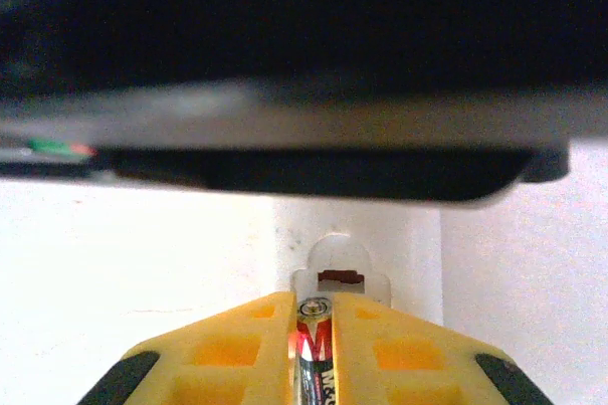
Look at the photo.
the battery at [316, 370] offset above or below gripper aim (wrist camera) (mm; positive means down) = +13
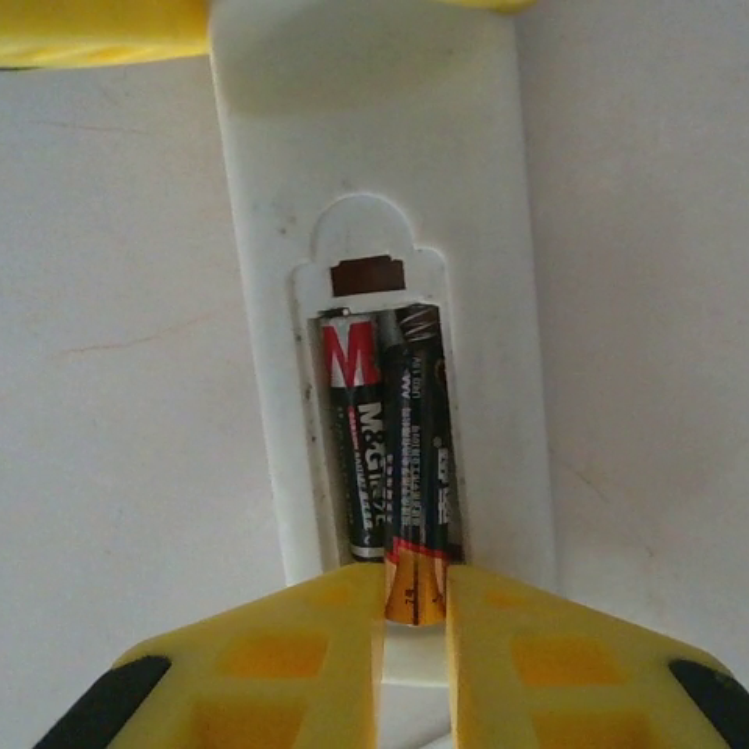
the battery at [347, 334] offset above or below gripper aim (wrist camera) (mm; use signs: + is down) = -36
